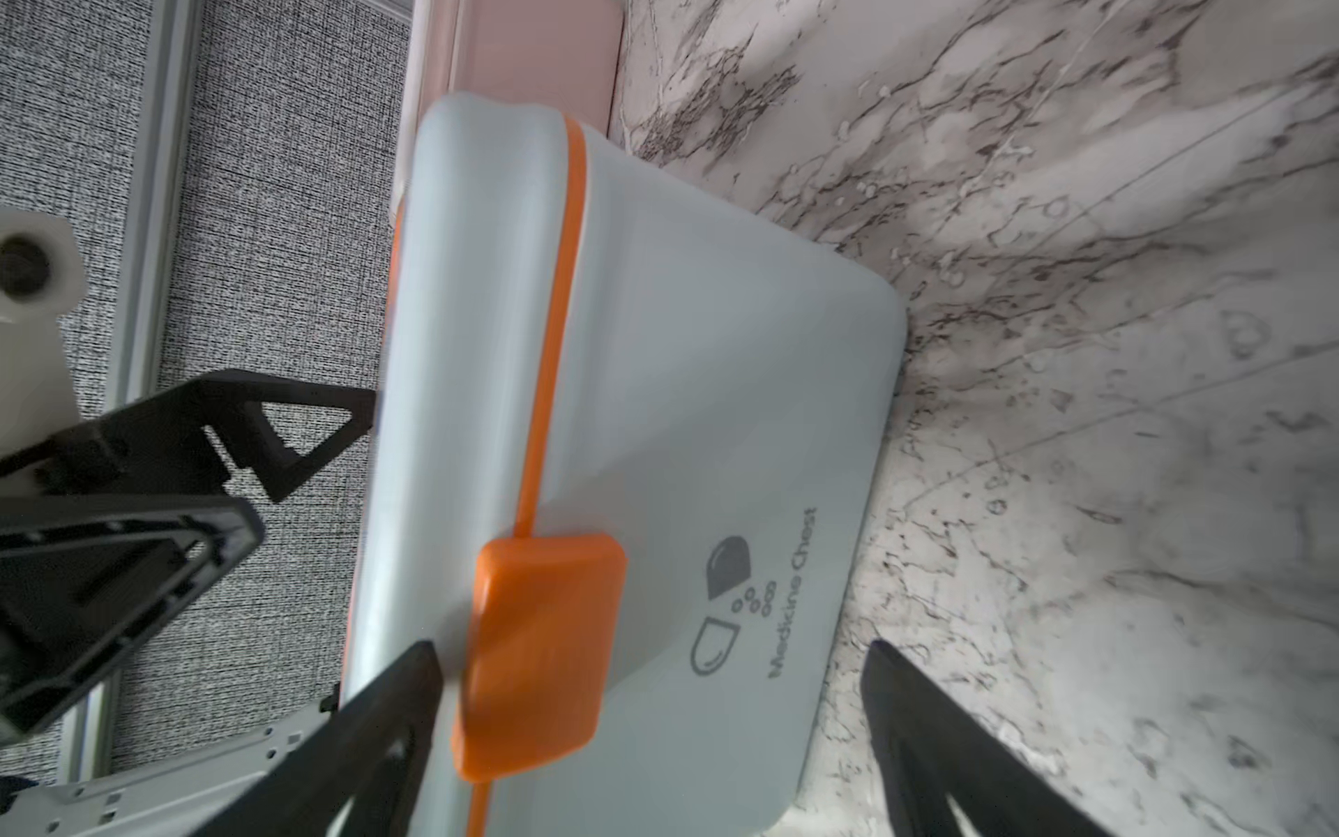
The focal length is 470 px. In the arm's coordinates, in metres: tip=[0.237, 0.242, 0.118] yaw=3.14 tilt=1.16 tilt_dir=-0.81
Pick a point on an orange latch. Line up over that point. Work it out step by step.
Orange latch: pixel (539, 651)
Spot straight below the gripper: (937, 627)
Offset right in the image ≈ -0.014 m
Offset up in the image ≈ 0.004 m
Image right, in the arm's axes = (cos(yaw), sin(yaw)) = (cos(3.14), sin(3.14)) = (-1.000, 0.002)
Image up, in the arm's axes = (-sin(yaw), cos(yaw)) = (-0.002, -1.000)
Move = offset right × image right + offset up × image up = -0.014 × (-1.000, 0.002) + 0.004 × (-0.002, -1.000) = (0.014, -0.004) m
New position = tip + move = (0.237, 0.242) + (0.014, -0.004) = (0.251, 0.238) m
Distance to move = √(0.014² + (-0.004)²) = 0.015 m
Already lined up (within 0.02 m)? 0.015 < 0.02, so yes
